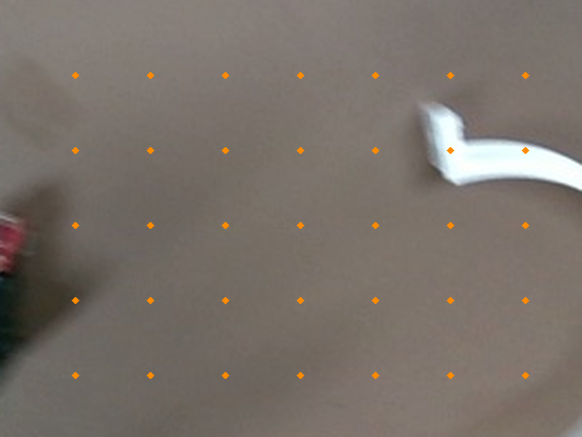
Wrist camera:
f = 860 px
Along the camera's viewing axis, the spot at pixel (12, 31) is 31 centimetres out.
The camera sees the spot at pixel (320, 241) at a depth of 34 centimetres.
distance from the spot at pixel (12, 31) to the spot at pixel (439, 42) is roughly 16 centimetres
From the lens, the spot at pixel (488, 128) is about 33 centimetres away.
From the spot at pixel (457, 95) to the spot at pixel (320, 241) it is 8 centimetres.
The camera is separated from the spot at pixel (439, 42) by 32 centimetres.
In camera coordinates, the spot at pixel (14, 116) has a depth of 31 centimetres.
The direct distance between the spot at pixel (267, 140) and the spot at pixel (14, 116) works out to 9 centimetres.
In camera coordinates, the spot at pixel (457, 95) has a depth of 32 centimetres.
